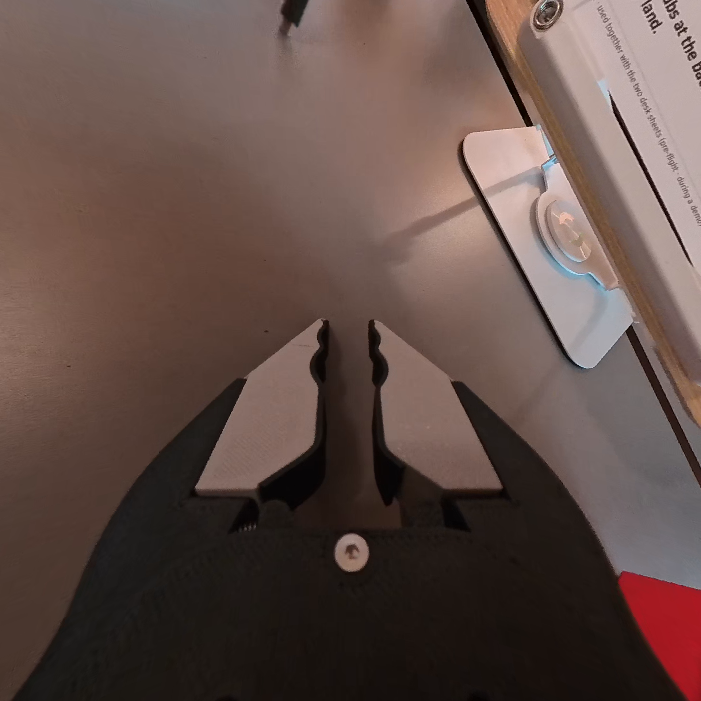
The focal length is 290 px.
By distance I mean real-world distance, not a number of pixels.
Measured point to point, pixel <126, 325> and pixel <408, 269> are 15 centimeters apart.
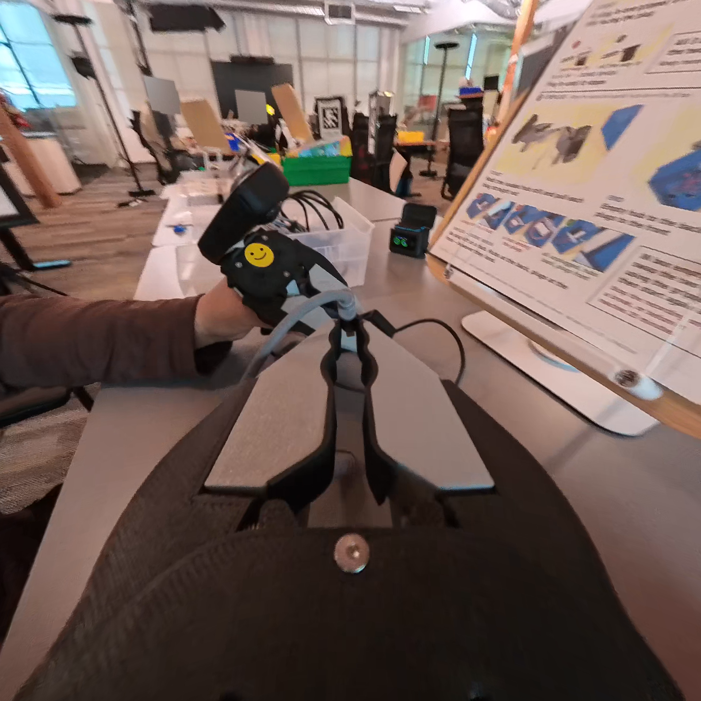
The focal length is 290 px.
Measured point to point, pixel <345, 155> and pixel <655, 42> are 115 centimeters apart.
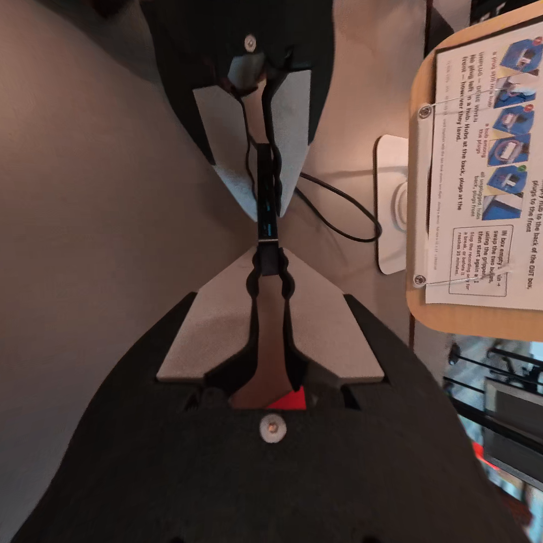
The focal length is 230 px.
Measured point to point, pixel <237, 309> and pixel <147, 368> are 3 centimeters apart.
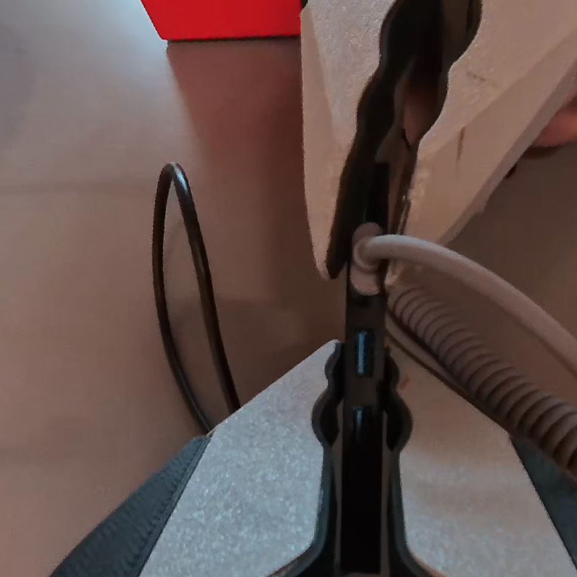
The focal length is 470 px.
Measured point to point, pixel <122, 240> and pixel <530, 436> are 21 centimeters apart.
